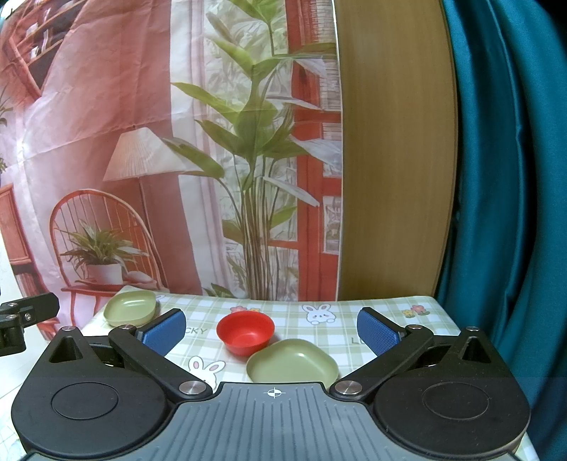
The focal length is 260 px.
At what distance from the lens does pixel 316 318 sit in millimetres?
609

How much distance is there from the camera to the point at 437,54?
0.43 m

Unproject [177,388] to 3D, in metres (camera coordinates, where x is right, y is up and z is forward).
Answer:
(-0.023, -0.034, 0.055)

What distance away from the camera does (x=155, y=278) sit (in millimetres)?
750

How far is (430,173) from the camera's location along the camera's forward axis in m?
0.55

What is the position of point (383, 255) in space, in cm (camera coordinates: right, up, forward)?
(29.3, -1.6, 65.5)

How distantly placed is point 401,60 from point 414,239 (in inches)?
18.21

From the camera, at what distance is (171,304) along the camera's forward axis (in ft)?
2.20

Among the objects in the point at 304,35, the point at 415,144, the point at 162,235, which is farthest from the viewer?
the point at 162,235

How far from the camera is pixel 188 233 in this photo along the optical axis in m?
0.67

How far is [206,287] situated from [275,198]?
332 millimetres

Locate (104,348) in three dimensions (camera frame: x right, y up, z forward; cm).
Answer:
(-5.8, -3.5, 7.4)

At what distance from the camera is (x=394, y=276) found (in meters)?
0.67

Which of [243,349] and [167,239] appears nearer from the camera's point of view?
[243,349]

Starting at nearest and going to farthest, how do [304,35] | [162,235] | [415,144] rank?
1. [304,35]
2. [415,144]
3. [162,235]

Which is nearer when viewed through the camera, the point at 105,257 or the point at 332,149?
the point at 332,149

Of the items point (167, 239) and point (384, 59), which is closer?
point (384, 59)

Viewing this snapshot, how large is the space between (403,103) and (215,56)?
444 millimetres

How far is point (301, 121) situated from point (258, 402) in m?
0.58

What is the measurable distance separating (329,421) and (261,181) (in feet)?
1.91

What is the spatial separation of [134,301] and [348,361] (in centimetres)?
56.6

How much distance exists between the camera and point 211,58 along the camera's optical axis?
47.1 cm

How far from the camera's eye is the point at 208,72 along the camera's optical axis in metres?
0.49
